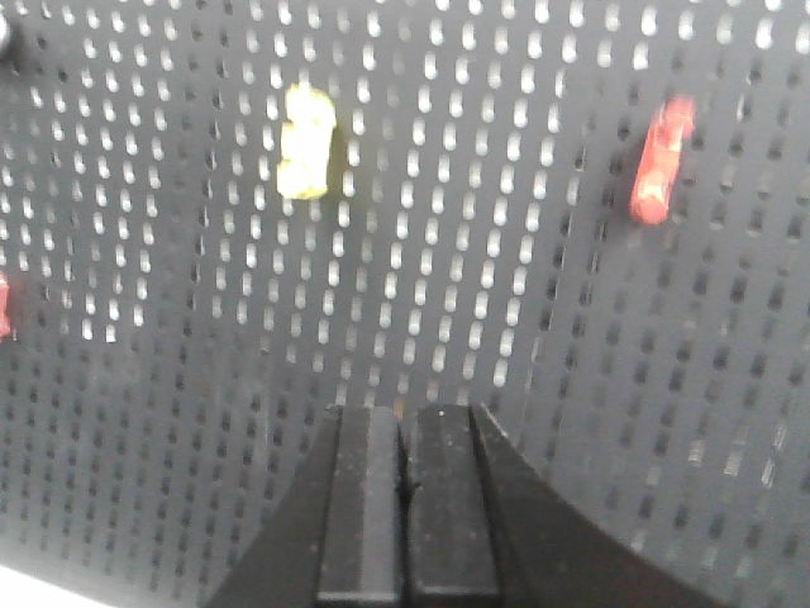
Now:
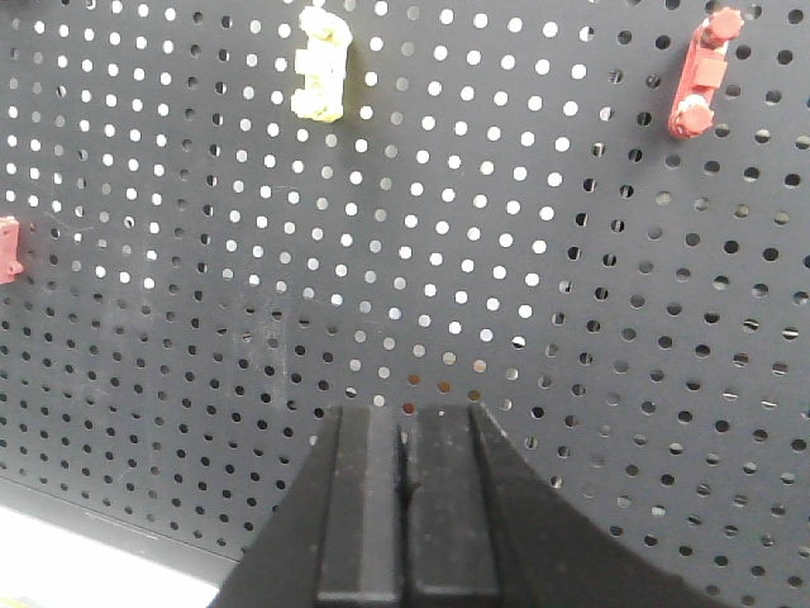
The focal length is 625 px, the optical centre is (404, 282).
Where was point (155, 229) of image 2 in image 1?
[142, 294]
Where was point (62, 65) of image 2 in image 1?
[58, 137]
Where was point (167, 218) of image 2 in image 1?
[155, 284]
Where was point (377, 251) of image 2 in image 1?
[358, 319]
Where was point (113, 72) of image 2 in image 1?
[107, 146]
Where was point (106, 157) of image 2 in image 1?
[98, 225]
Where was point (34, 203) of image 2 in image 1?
[25, 267]
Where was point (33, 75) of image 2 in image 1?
[29, 145]
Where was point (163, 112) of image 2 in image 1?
[155, 184]
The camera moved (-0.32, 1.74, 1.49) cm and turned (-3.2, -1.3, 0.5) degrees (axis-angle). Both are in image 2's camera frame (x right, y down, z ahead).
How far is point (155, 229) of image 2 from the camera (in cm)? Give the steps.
Same point in image 1: (142, 294)
Lens distortion: small
Without the rotation = (142, 294) rotated by (3.2, 1.3, -0.5) degrees = (158, 261)
Shift in y = 261 - 229 = 32 px
Pixels from centre = 261 - 282 = -21 px
Depth = (focal length × move down - pixels from centre × move ahead) / shift = (625 × 1.74 - (-21) × 1.49) / 32 = (1087.5 - (-31.29)) / 32 = 1118.79 / 32 = 35.0 cm
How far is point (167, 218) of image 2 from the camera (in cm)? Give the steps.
Same point in image 1: (155, 284)
Lens distortion: small
Without the rotation = (155, 284) rotated by (3.2, 1.3, -0.5) degrees = (171, 251)
Shift in y = 251 - 218 = 33 px
Pixels from centre = 251 - 282 = -31 px
Depth = (focal length × move down - pixels from centre × move ahead) / shift = (625 × 1.74 - (-31) × 1.49) / 33 = (1087.5 - (-46.19)) / 33 = 1133.69 / 33 = 34.4 cm
